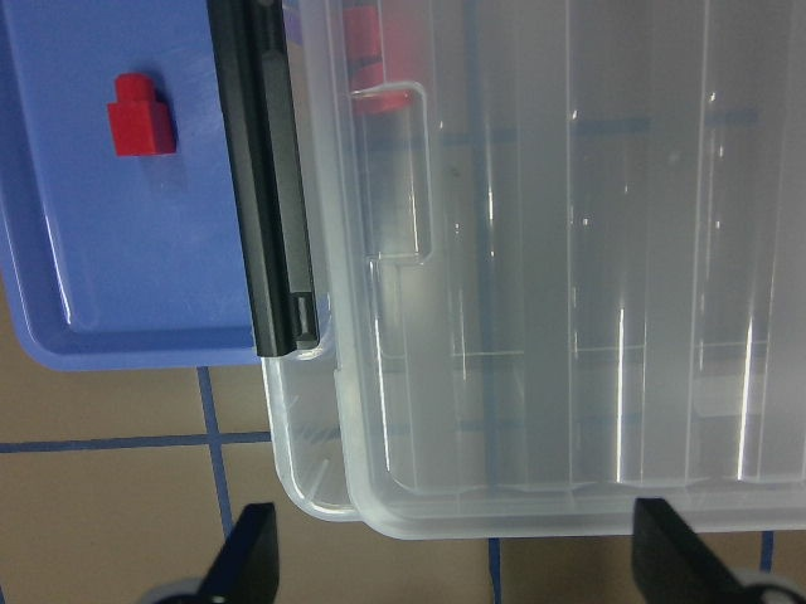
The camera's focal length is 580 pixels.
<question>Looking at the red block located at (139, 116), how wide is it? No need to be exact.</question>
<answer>4 centimeters</answer>
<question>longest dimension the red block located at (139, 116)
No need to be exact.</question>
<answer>6 centimeters</answer>
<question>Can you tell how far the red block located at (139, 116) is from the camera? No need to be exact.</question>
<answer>42 centimeters</answer>
